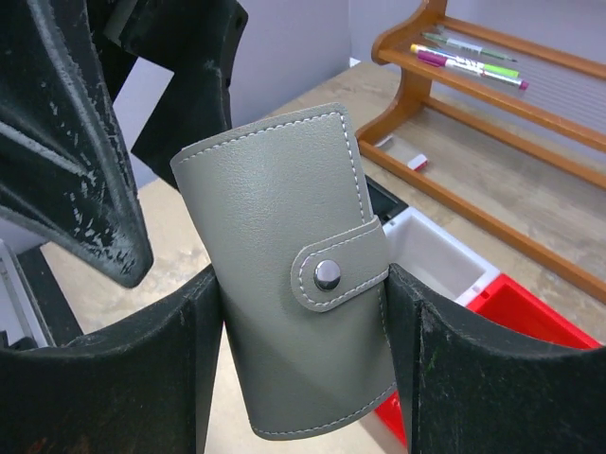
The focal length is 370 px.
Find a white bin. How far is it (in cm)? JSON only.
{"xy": [421, 246], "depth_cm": 44.1}
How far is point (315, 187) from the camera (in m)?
0.118
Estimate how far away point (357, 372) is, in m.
0.127
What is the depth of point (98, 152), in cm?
10.3
